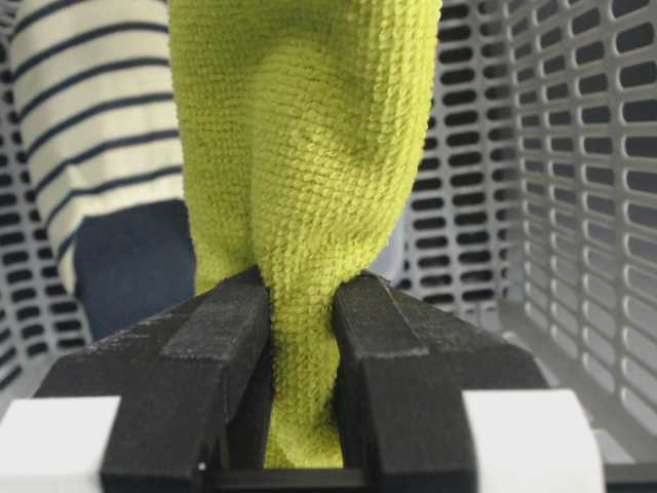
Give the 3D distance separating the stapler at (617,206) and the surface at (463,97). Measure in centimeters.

not found

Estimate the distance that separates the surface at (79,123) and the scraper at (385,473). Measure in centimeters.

not in frame

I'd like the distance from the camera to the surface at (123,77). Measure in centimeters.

about 31.9 centimeters

